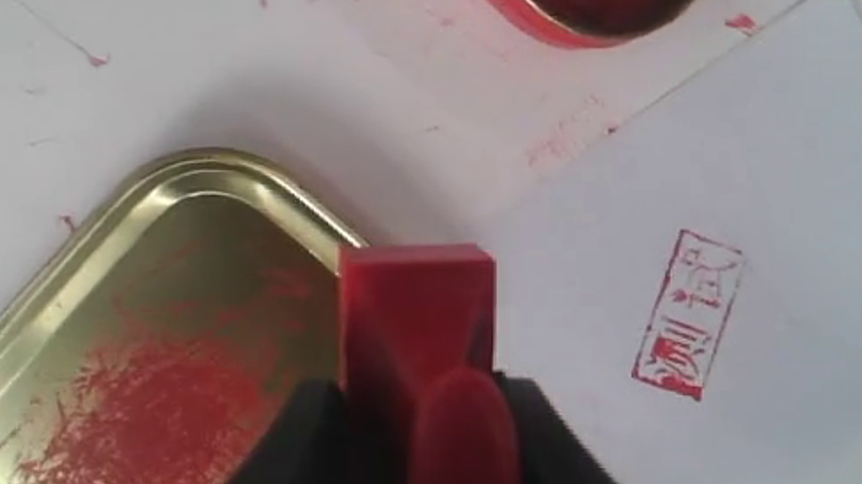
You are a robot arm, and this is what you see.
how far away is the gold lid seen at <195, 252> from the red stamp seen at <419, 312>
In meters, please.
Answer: The estimated distance from the gold lid seen at <195, 252> to the red stamp seen at <419, 312> is 0.098 m.
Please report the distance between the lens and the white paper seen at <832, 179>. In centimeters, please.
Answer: Seen from the camera, the white paper seen at <832, 179> lies at a depth of 23.0 cm.
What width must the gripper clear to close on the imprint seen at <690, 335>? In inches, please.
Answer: A gripper closing on the imprint seen at <690, 335> needs an opening of about 0.7 in.
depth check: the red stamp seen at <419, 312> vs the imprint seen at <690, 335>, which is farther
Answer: Between the red stamp seen at <419, 312> and the imprint seen at <690, 335>, the greater distance from the camera belongs to the imprint.
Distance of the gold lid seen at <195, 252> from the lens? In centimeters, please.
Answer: The camera sees the gold lid seen at <195, 252> at a depth of 20.2 cm.
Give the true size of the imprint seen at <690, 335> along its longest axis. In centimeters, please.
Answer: The longest visible dimension of the imprint seen at <690, 335> is 4.0 cm.
